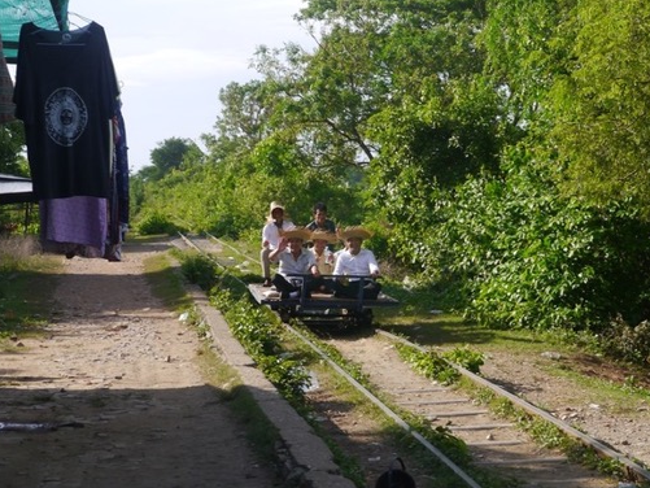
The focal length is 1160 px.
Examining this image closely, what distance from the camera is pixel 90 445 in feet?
33.3

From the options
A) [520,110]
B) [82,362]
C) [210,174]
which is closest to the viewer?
[82,362]

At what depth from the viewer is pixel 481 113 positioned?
25719 mm

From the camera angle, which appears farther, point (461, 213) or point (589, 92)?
point (461, 213)

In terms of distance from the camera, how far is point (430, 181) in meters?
25.6

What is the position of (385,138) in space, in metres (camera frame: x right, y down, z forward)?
(1.39, -2.40, 26.34)

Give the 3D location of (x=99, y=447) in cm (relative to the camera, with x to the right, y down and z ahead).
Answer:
(-197, 177, 1011)

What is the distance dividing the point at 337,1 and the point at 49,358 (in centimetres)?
2804

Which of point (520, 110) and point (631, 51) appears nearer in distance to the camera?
point (631, 51)

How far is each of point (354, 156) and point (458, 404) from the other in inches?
1118

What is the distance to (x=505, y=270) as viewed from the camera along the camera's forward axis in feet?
64.8

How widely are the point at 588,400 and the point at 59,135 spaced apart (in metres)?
7.46

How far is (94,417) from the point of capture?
37.9 feet

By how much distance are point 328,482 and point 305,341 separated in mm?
8997

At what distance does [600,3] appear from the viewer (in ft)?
49.2

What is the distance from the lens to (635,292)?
19.2 meters

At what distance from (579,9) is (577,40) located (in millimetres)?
662

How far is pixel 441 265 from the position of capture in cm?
2387

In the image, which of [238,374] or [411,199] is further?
[411,199]

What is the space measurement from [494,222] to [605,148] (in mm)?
5512

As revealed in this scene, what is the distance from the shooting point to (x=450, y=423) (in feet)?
38.9

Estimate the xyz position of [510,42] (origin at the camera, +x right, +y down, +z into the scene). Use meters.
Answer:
(4.00, -4.35, 24.93)

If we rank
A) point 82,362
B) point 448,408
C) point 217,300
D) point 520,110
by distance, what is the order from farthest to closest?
point 520,110
point 217,300
point 82,362
point 448,408
